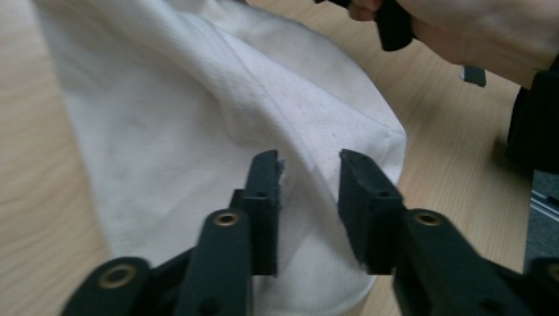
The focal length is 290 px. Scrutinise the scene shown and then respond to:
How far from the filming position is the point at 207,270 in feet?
0.182

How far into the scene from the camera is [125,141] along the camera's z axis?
173 mm

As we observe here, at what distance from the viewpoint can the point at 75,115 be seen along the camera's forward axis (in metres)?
0.180

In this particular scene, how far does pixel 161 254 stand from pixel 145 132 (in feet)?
0.265

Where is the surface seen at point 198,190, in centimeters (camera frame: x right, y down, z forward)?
(-4.6, 1.8, 16.1)

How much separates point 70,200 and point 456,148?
26.2cm

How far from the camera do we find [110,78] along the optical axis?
7.19 inches

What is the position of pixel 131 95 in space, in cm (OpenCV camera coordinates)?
(-9.5, -4.0, 18.2)

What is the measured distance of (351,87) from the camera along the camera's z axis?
21.1 cm

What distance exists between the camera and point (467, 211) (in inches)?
7.28

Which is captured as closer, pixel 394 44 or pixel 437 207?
pixel 437 207

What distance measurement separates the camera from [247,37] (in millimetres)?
226

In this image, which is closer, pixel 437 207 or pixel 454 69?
pixel 437 207

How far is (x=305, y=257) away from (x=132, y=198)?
9.9 cm

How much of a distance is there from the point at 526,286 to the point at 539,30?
0.183m

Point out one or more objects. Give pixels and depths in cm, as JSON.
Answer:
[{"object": "cloth", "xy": [198, 112], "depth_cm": 17.7}]

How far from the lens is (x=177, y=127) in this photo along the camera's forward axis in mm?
176
